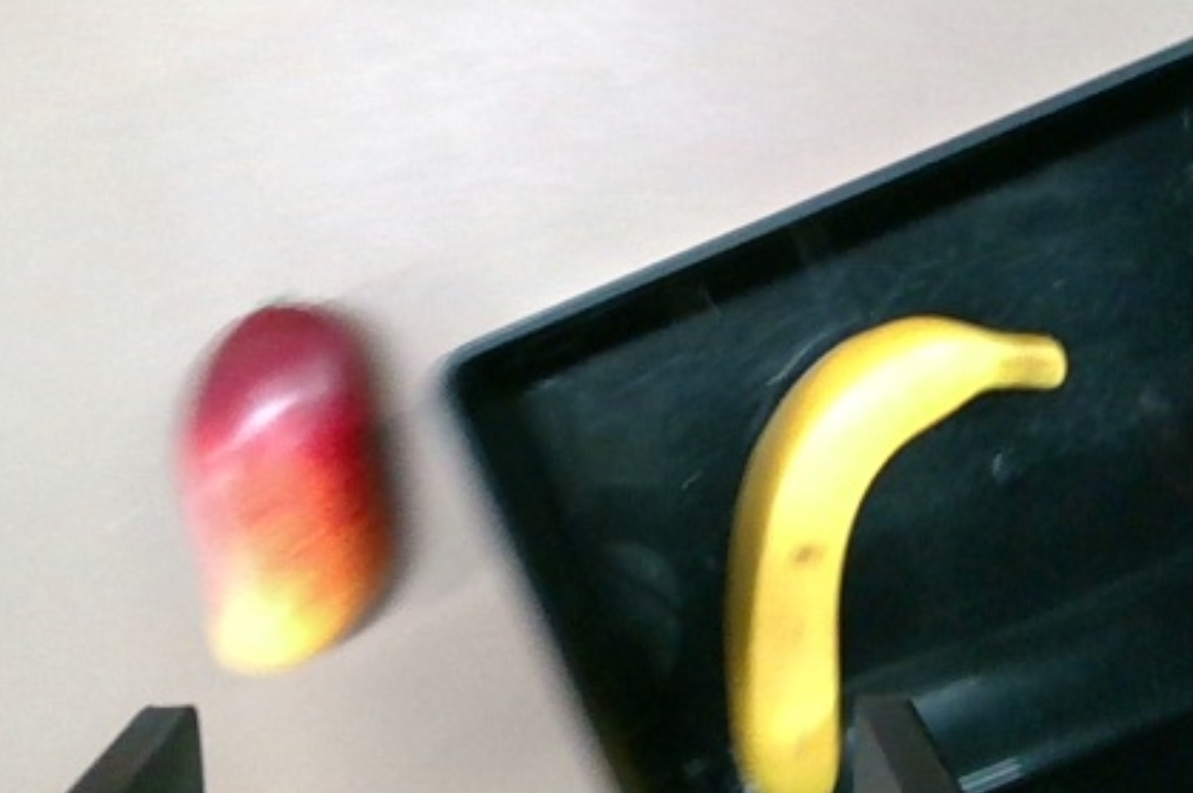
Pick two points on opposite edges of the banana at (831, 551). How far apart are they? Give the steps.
Actual size ≈ 15.1 cm
Edges: (731, 735), (958, 323)
Size in pixels = sqrt((958 - 731)^2 + (735 - 323)^2) = 470 px
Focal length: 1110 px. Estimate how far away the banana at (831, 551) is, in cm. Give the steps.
Distance = focal length * actual size / size in pixels = 1110 * 15.1 / 470 = 35.7 cm
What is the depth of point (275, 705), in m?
0.404
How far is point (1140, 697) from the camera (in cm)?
40.3
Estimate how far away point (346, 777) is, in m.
0.406
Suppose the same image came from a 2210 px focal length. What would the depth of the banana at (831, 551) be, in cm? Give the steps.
Distance = focal length * actual size / size in pixels = 2210 * 15.1 / 470 = 71.0 cm
